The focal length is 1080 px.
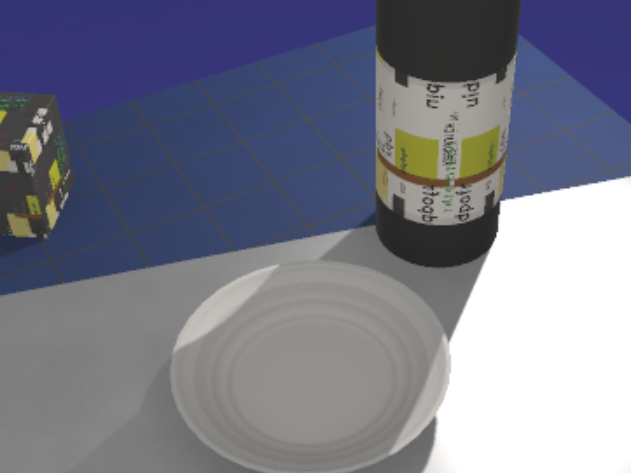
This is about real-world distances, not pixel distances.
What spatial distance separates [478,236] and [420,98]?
0.417ft

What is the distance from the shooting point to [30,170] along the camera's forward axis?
0.739 m

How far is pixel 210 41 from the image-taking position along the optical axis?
99.81 inches

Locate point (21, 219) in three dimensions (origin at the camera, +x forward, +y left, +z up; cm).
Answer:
(77.0, 20.6, 1.3)

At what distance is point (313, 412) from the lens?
0.653 meters

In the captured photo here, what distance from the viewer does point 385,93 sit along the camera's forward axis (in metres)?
0.672

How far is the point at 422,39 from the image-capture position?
2.041 ft

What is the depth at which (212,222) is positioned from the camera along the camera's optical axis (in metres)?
0.787

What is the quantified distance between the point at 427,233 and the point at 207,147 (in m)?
0.215

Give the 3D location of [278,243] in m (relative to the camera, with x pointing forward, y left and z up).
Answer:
(0.768, 0.026, -0.005)

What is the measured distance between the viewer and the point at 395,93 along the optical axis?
661 millimetres

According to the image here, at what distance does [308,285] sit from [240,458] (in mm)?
144

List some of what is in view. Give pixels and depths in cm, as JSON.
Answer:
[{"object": "plate", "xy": [310, 369], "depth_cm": 67.8}, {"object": "bottle", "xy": [446, 39], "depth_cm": 61.7}]

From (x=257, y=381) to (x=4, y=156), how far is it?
0.231m

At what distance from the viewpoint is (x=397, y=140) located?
2.245 feet
